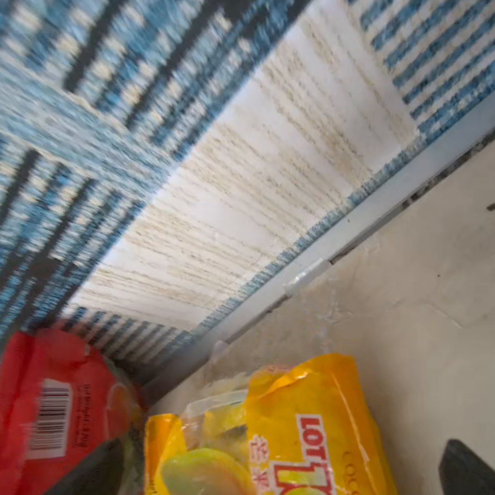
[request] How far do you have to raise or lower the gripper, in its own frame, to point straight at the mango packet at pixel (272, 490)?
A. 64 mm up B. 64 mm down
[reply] B.
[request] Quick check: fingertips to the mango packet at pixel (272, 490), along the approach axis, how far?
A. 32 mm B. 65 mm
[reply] A.
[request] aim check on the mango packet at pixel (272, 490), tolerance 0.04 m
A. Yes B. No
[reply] B.
